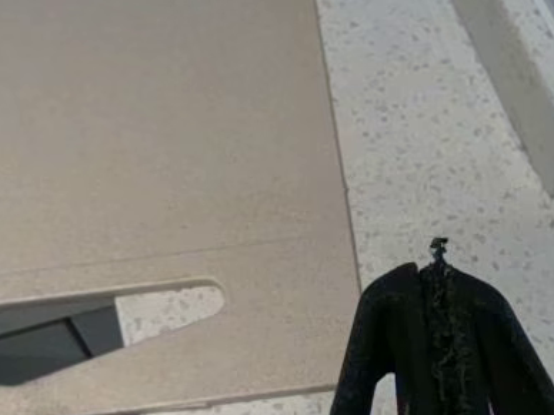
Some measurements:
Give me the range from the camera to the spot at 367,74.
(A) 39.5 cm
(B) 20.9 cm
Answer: A
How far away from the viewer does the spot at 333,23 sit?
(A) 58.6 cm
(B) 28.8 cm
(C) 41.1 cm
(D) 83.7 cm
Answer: C
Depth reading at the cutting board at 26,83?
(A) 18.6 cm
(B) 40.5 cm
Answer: B
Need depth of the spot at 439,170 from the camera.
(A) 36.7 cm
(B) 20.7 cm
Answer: A
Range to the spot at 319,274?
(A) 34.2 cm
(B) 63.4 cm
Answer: A
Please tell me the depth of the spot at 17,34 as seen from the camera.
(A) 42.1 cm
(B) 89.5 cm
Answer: A
